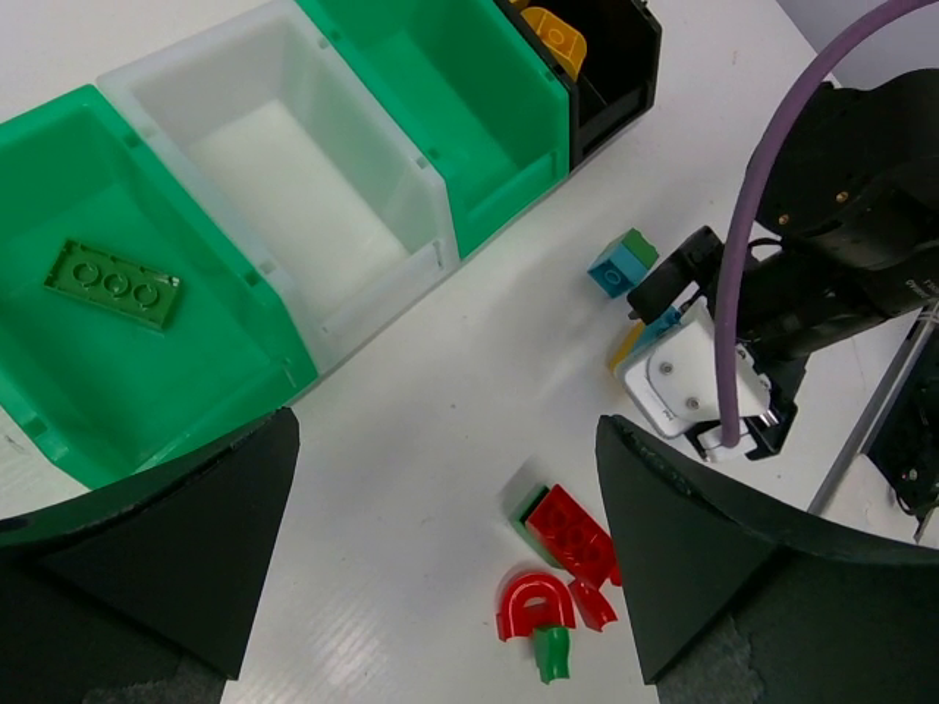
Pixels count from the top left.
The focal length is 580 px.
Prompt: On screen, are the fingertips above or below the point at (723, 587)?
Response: Above

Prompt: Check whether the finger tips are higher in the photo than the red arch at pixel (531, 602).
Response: Yes

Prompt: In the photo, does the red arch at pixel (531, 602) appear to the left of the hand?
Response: No

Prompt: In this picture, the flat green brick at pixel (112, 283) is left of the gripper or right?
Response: Left

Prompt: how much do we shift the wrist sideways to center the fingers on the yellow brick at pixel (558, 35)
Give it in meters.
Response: Right by 0.071m

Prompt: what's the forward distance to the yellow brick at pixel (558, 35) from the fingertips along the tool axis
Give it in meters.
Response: 0.395m

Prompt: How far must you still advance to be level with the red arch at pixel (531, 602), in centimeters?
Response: 3.4cm

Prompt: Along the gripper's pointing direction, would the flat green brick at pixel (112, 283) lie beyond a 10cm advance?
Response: Yes

